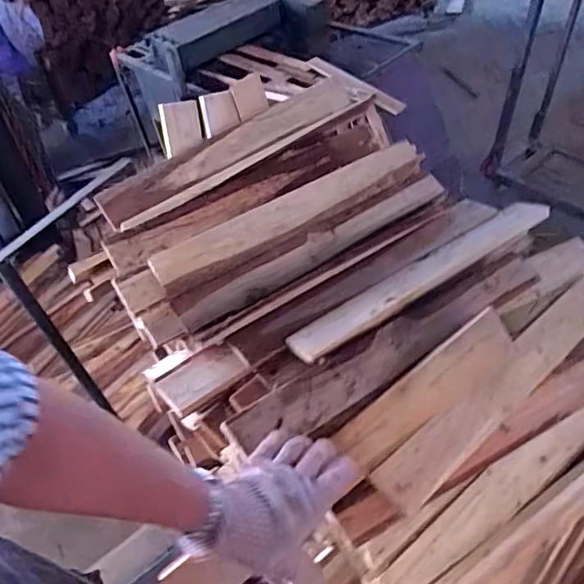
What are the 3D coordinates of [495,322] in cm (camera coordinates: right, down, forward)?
(26.7, 4.0, 70.7)

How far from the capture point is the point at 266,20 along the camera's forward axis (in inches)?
98.44

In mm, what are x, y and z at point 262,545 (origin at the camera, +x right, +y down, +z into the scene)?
(-24, 206, 437)

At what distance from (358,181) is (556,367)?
15.58 inches

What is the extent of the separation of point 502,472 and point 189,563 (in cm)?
41.5

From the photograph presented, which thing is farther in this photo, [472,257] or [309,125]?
[309,125]

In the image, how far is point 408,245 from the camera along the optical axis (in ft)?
2.651

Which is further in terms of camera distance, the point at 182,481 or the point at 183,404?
the point at 183,404

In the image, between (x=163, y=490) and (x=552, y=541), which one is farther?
(x=552, y=541)

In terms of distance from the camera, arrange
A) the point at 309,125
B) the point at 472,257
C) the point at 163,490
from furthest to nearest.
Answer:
the point at 309,125 → the point at 472,257 → the point at 163,490

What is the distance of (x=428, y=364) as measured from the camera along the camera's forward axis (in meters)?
0.657

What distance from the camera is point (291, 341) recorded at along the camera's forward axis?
26.39 inches

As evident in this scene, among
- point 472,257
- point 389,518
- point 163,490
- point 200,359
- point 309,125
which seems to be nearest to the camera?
point 163,490

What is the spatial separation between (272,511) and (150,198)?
0.543 meters

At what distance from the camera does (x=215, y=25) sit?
2.490 meters

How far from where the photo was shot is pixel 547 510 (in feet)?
2.312

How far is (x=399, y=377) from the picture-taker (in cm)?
65.5

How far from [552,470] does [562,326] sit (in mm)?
200

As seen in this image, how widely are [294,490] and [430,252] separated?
1.463 feet

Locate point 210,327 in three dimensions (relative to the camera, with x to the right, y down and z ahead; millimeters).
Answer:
(-104, 46, 685)

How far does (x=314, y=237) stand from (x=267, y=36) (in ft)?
6.652

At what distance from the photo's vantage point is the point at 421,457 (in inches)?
24.54

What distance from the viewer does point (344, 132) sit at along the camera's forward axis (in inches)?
36.83
